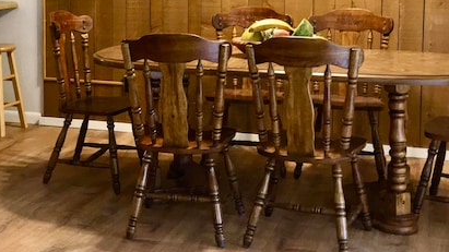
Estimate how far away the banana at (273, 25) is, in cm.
335.9
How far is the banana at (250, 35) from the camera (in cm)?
332.6
